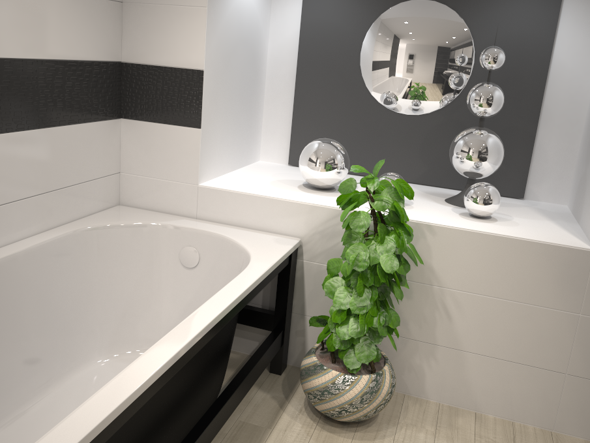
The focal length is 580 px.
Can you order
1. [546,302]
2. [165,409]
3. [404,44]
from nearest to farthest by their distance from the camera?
[165,409] → [546,302] → [404,44]

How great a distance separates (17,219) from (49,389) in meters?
0.73

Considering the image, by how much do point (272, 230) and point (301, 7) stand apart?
140 centimetres

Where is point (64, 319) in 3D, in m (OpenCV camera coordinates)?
(-1.01, 0.43, 2.53)

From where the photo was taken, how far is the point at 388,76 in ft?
10.5

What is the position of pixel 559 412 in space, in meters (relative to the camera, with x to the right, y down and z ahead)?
(1.15, 0.83, 2.57)

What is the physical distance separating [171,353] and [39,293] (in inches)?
41.1

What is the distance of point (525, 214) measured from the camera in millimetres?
2853

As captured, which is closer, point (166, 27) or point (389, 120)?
point (166, 27)

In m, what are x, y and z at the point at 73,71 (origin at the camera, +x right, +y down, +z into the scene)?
(-0.97, -0.66, 2.49)

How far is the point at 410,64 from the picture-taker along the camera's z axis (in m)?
3.14

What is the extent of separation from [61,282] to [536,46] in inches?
102

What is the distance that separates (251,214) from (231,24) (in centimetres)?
98

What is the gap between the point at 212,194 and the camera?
2839mm

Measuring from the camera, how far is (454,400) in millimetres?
2712

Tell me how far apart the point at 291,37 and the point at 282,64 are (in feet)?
0.55

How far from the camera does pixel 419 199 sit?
296 centimetres

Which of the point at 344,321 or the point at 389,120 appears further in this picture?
the point at 389,120

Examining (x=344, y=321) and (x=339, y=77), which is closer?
(x=344, y=321)

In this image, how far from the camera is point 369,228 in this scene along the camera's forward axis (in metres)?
2.64

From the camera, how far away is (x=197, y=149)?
2.80 m

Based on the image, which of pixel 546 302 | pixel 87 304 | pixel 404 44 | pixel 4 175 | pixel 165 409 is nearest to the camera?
pixel 165 409

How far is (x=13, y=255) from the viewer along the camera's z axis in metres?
2.22
